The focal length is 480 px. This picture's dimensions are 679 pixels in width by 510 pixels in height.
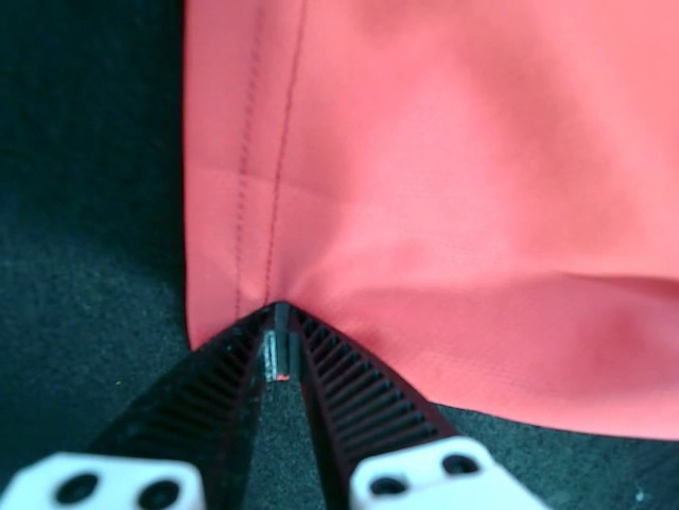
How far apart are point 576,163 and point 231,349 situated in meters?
0.098

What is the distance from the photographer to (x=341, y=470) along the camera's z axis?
0.262ft

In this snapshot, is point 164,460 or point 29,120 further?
point 29,120

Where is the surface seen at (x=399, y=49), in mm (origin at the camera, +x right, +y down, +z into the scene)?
(14, -48, 113)

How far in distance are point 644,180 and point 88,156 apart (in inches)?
5.57

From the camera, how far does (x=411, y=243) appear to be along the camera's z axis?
130 millimetres

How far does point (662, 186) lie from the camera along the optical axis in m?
0.125

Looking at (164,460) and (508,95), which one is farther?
(508,95)

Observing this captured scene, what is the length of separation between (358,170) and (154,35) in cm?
5.7

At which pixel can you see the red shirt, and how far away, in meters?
(447, 191), 0.126 meters

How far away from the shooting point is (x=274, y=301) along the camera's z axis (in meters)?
0.130

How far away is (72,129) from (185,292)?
0.049 m

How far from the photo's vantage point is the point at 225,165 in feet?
0.393

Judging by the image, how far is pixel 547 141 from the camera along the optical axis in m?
0.122

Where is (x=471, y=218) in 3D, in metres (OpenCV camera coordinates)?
(0.036, -0.009, 0.129)

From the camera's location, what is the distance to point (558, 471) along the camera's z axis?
161 mm

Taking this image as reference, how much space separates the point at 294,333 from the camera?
116 millimetres
